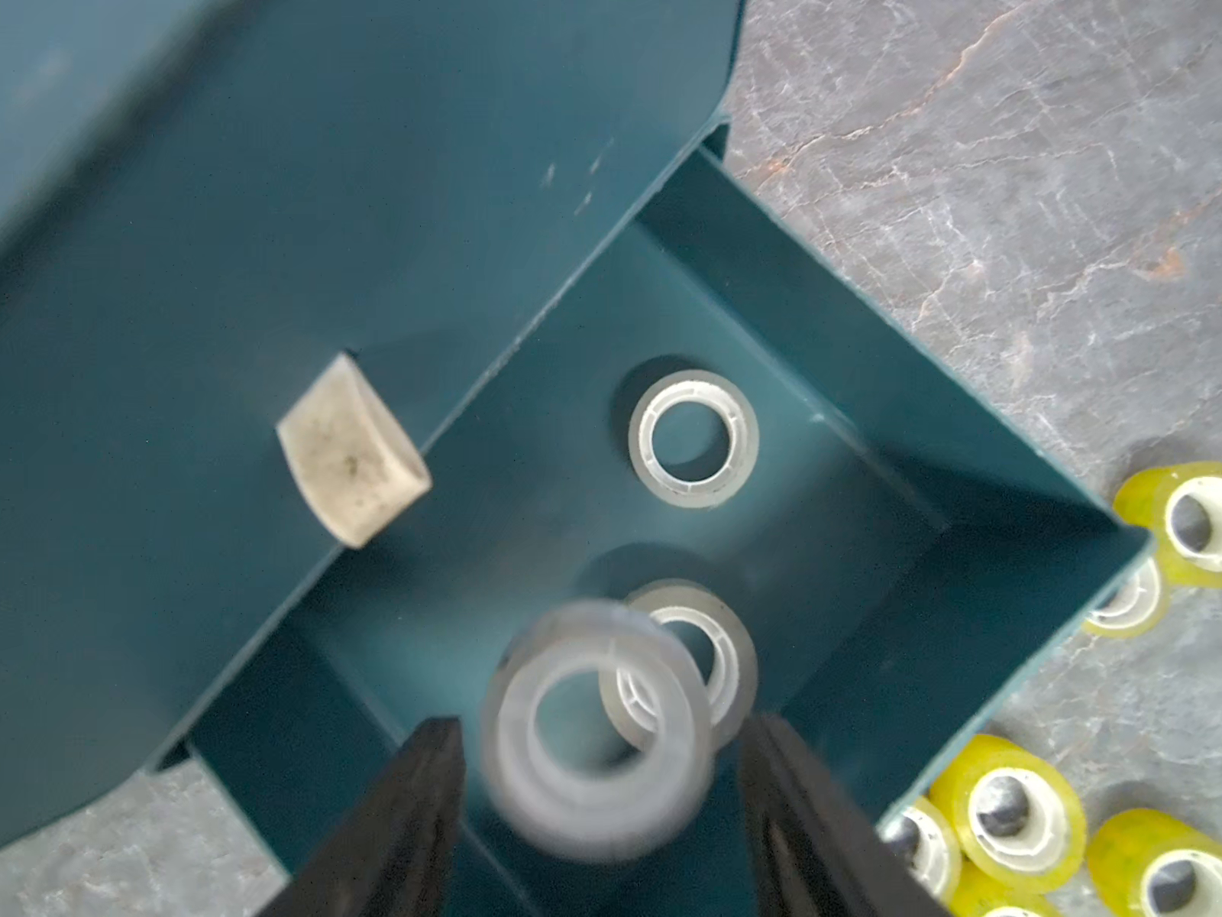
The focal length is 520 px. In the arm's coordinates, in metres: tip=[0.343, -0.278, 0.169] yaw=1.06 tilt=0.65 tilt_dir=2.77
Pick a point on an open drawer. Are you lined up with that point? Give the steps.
Open drawer: pixel (884, 358)
Going straight down, the gripper lands at: (593, 742)
Offset right in the picture ≈ 0.072 m
Offset up in the picture ≈ 0.077 m
Picture right, in the arm's axes = (cos(yaw), sin(yaw)) = (cos(1.06), sin(1.06)) = (0.489, 0.872)
Picture up, in the arm's axes = (-sin(yaw), cos(yaw)) = (-0.872, 0.489)
Move = offset right × picture right + offset up × picture up = 0.072 × (0.489, 0.872) + 0.077 × (-0.872, 0.489) = (-0.032, 0.100) m
New position = tip + move = (0.343, -0.278) + (-0.032, 0.100) = (0.311, -0.178) m
Distance to move = √((-0.032)² + 0.100²) = 0.105 m
Lined up (within 0.02 m)? 0.105 ≥ 0.02, so no
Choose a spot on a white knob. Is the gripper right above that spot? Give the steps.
White knob: pixel (353, 453)
Going straight down, the gripper lands at: (593, 742)
Offset right in the picture ≈ -0.028 m
Offset up in the picture ≈ 0.045 m
Picture right, in the arm's axes = (cos(yaw), sin(yaw)) = (cos(1.06), sin(1.06)) = (0.489, 0.872)
Picture up, in the arm's axes = (-sin(yaw), cos(yaw)) = (-0.872, 0.489)
Move = offset right × picture right + offset up × picture up = -0.028 × (0.489, 0.872) + 0.045 × (-0.872, 0.489) = (-0.053, -0.002) m
New position = tip + move = (0.343, -0.278) + (-0.053, -0.002) = (0.290, -0.280) m
Distance to move = √((-0.053)² + (-0.002)²) = 0.053 m
Lined up (within 0.02 m)? 0.053 ≥ 0.02, so no
